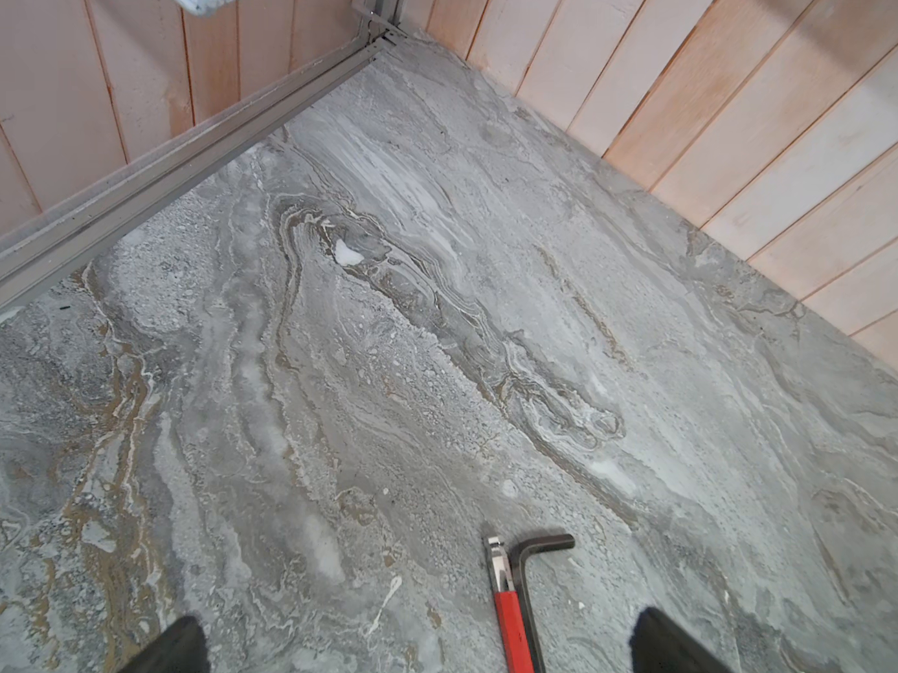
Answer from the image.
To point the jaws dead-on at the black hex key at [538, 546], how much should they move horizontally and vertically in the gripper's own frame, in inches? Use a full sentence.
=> To center the black hex key at [538, 546] on the tool axis, the gripper moves 2.8 inches to the right and 3.9 inches down.
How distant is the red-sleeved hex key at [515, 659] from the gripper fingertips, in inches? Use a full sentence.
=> Right now, the red-sleeved hex key at [515, 659] is 6.0 inches from the gripper tips.
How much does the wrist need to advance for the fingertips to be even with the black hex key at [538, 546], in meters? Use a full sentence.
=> The approach depth from the fingertips to the black hex key at [538, 546] is about 0.122 meters.
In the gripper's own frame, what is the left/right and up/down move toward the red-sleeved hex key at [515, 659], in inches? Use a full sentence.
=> The alignment correction needed for the red-sleeved hex key at [515, 659] in the tool frame is 2.0 inches to the right and 4.8 inches down.
